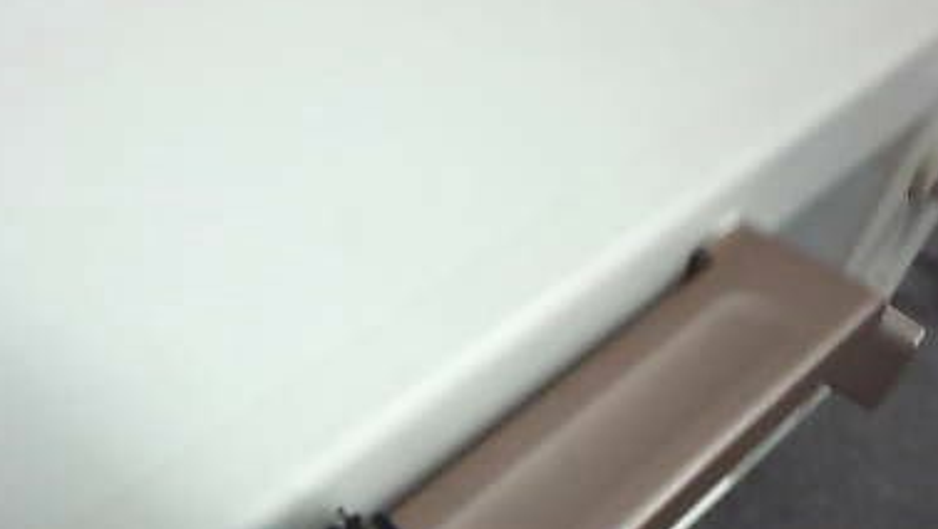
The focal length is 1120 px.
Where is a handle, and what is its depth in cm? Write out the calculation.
Location: (666, 413)
Edges: (595, 352), (716, 497)
Size in the image = sqrt((716 - 595)**2 + (497 - 352)**2) = 189 px
Physical size ~ 2.8 cm
Depth = focal length * physical size / size in the image = 1120 * 2.8 / 189 = 16.6 cm
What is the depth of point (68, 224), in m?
0.164
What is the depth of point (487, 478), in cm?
15.3
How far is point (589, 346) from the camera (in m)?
0.175
